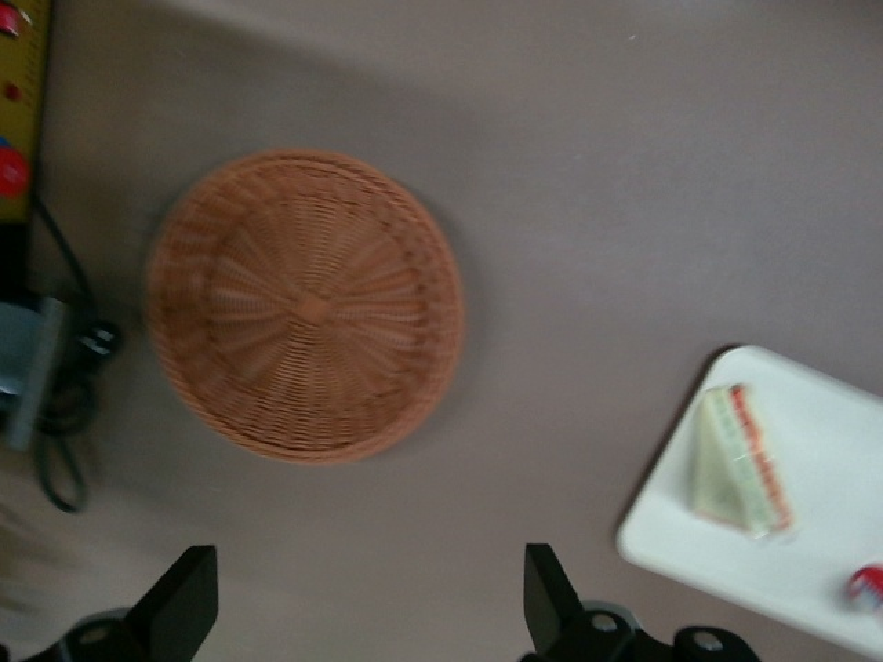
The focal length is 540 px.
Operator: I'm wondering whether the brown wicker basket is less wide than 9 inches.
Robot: nope
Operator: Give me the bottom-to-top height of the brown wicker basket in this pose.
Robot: 2 inches
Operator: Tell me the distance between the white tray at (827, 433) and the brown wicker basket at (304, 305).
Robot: 22 inches
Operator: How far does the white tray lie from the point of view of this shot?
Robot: 22 inches
